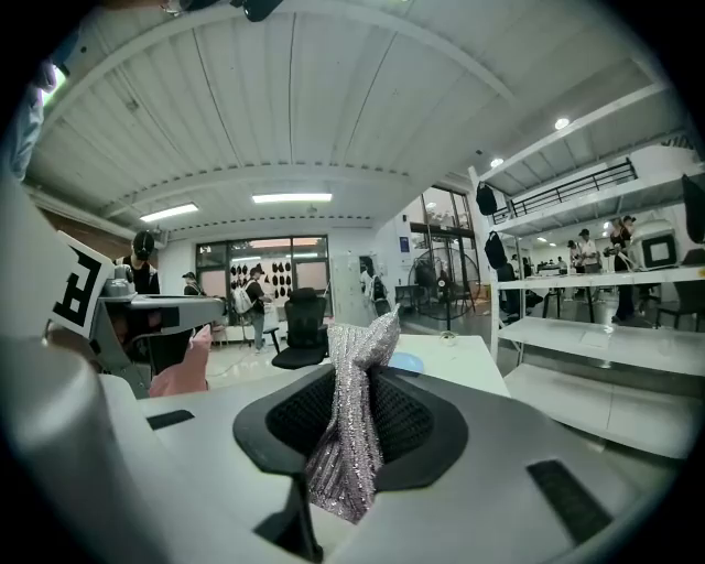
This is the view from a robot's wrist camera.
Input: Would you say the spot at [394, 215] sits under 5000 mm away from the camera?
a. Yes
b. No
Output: a
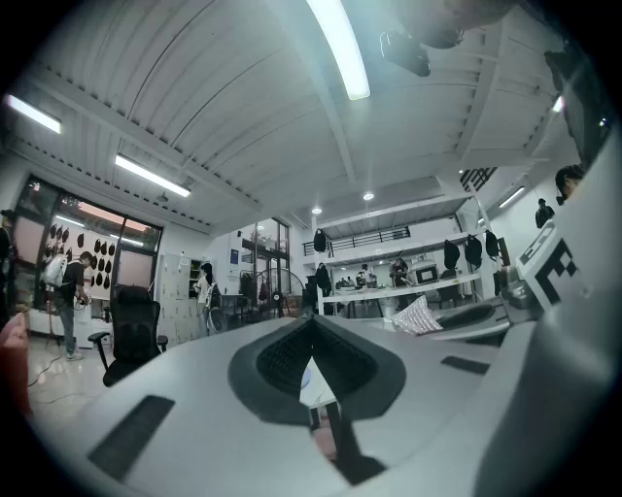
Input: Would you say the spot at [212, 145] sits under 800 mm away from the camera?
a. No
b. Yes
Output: a
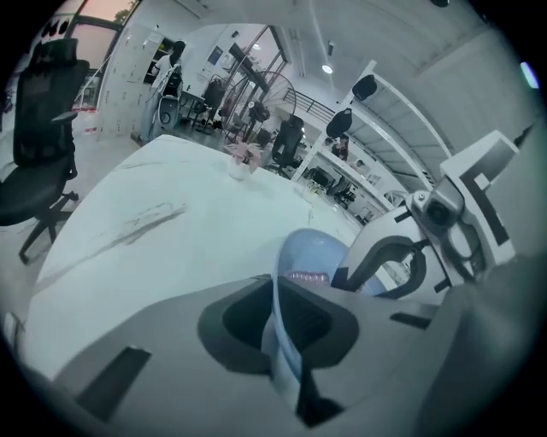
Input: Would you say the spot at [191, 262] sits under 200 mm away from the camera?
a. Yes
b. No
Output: a
